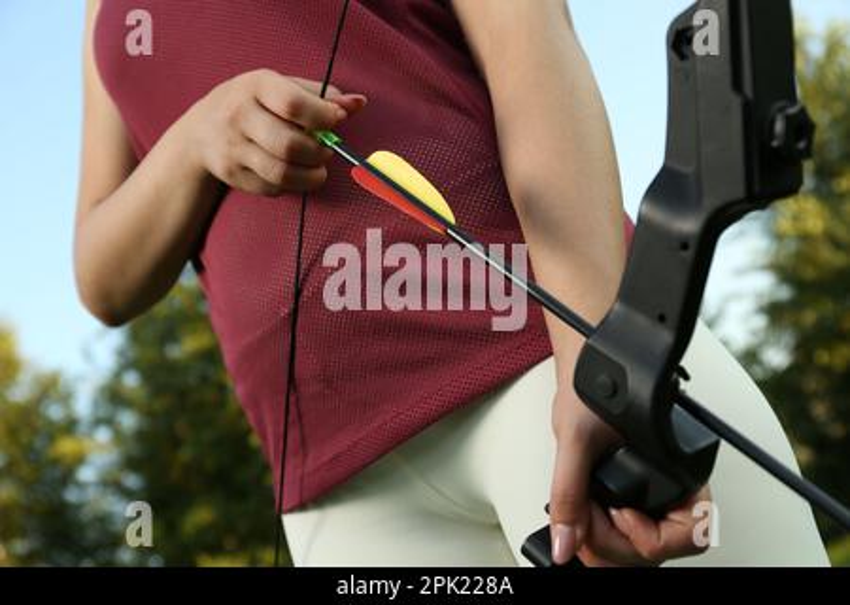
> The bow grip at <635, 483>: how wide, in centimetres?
4.7 centimetres
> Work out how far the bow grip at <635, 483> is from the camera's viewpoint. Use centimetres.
107.3 centimetres
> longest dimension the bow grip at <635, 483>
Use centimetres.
13.2 centimetres
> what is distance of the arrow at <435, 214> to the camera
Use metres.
1.128 metres
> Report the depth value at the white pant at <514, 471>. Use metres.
1.225 metres
